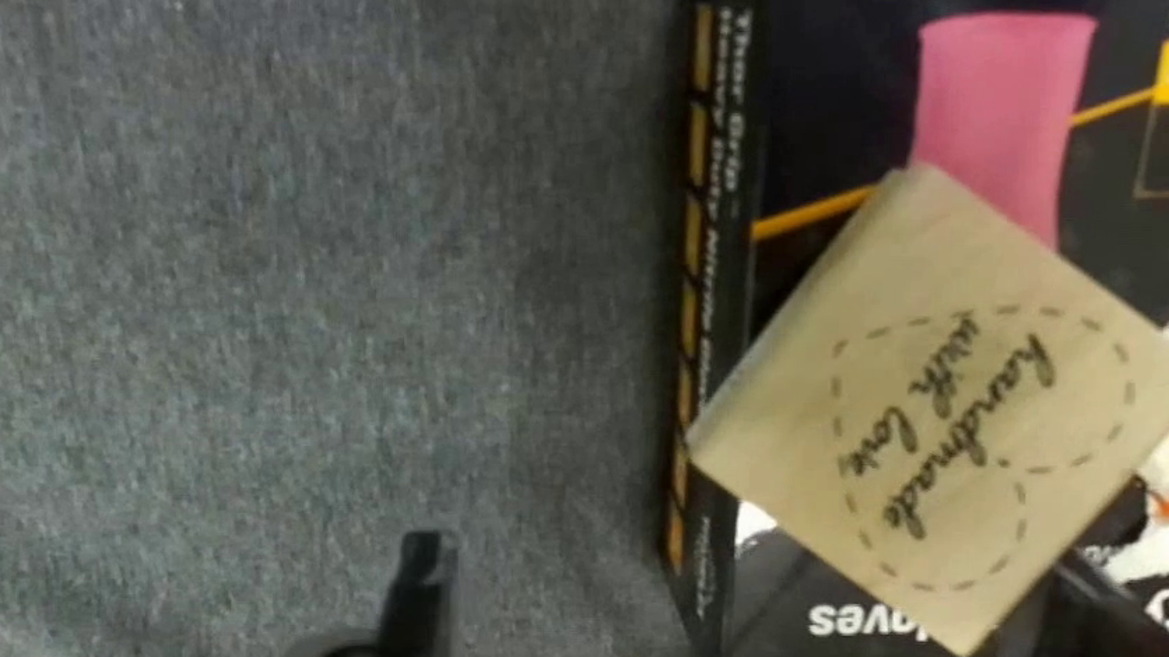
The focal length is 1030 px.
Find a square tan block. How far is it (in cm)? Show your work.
Position in the image: (940, 401)
Edges: (825, 563), (1065, 258)
Apparent span = sqrt((1065 - 825)**2 + (563 - 258)**2) = 388 px
Actual span ~ 5.6 cm
Depth = focal length * actual span / apparent span = 1030 * 5.6 / 388 = 14.9 cm
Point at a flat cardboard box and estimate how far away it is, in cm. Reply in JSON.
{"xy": [1136, 239], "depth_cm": 16.2}
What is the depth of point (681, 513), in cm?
22.4
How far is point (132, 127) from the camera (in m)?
0.210
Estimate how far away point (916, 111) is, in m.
0.155
